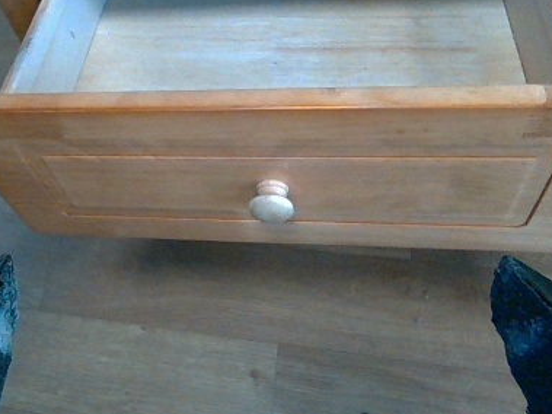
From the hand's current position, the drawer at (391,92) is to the right.
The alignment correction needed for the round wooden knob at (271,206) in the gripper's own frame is 3.4cm to the right and 12.7cm down.
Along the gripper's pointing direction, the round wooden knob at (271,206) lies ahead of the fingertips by 19.0cm.
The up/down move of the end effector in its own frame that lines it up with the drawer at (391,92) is 4.6cm down.
